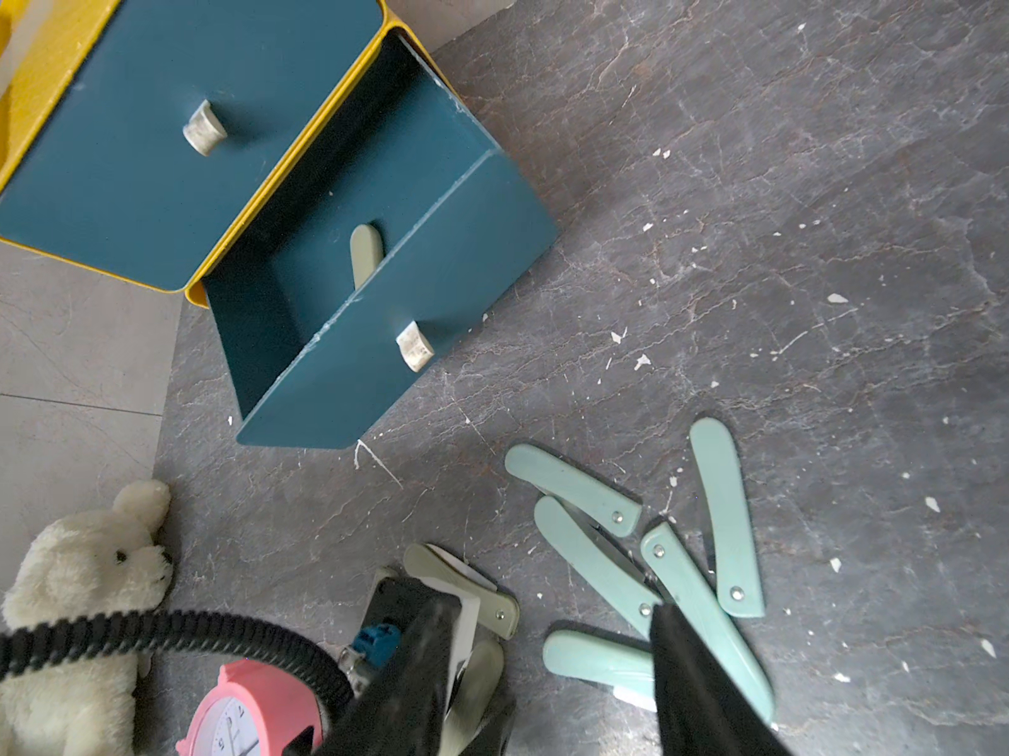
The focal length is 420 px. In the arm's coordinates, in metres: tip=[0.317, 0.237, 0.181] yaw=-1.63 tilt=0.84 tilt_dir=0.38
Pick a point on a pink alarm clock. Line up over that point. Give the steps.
Pink alarm clock: pixel (260, 707)
Where the gripper would land: (682, 555)
Offset right in the picture ~ -0.302 m
Offset up in the picture ~ -0.108 m
Picture right, in the arm's axes = (cos(yaw), sin(yaw)) = (cos(-1.63), sin(-1.63)) = (-0.059, -0.998)
Picture up, in the arm's axes = (-sin(yaw), cos(yaw)) = (0.998, -0.059)
Move = offset right * picture right + offset up * picture up = -0.302 * (-0.059, -0.998) + (-0.108) * (0.998, -0.059) = (-0.090, 0.308) m
Goal = tip + move = (0.317, 0.237) + (-0.090, 0.308) = (0.227, 0.545) m
Length of the move = sqrt((-0.090)**2 + 0.308**2) = 0.321 m
Lined up before the move (within 0.02 m)? 0.321 >= 0.02, so no
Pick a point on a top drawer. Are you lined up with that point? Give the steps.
Top drawer: pixel (113, 198)
Where the gripper would land: (682, 555)
Offset right in the picture ~ -0.213 m
Offset up in the picture ~ 0.151 m
Picture right, in the arm's axes = (cos(yaw), sin(yaw)) = (cos(-1.63), sin(-1.63)) = (-0.059, -0.998)
Picture up, in the arm's axes = (-sin(yaw), cos(yaw)) = (0.998, -0.059)
Move = offset right * picture right + offset up * picture up = -0.213 * (-0.059, -0.998) + 0.151 * (0.998, -0.059) = (0.163, 0.204) m
Goal = tip + move = (0.317, 0.237) + (0.163, 0.204) = (0.480, 0.441) m
Length of the move = sqrt(0.163**2 + 0.204**2) = 0.261 m
Lined up (within 0.02 m)? 0.261 >= 0.02, so no
